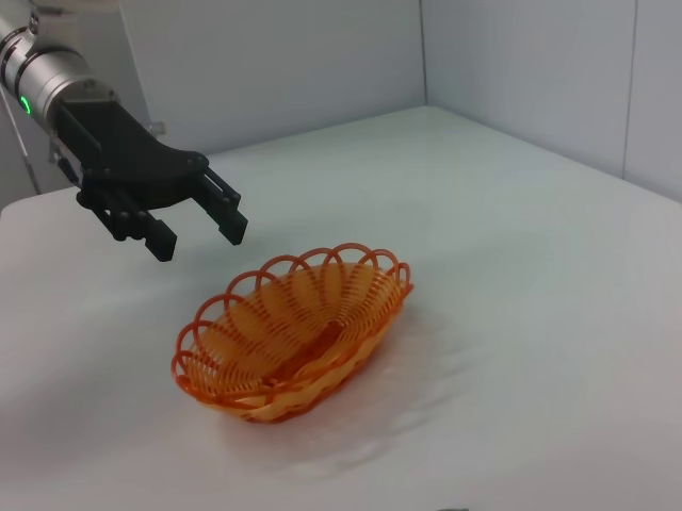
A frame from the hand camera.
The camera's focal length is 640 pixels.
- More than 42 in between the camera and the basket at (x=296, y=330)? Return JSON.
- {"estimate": false}
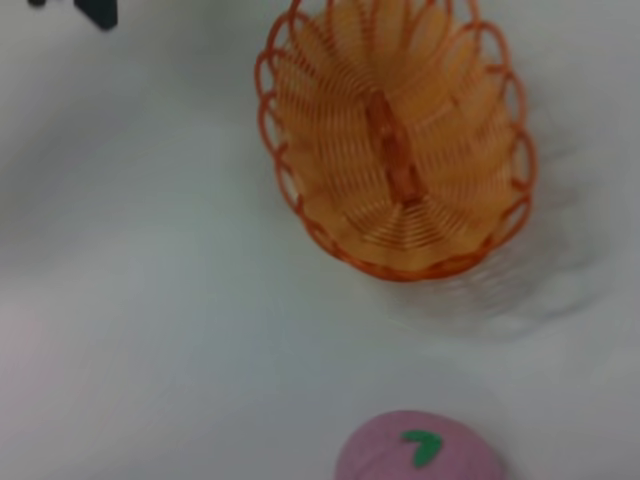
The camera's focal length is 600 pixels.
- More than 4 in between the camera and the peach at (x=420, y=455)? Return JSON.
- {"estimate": true}
